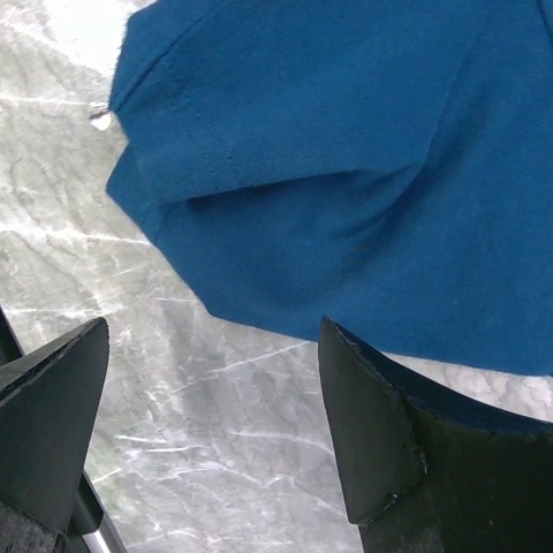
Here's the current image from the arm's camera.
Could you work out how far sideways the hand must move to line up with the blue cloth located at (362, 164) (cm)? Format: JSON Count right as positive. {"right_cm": 4.7}
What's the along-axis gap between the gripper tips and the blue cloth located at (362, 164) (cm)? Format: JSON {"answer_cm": 3.4}
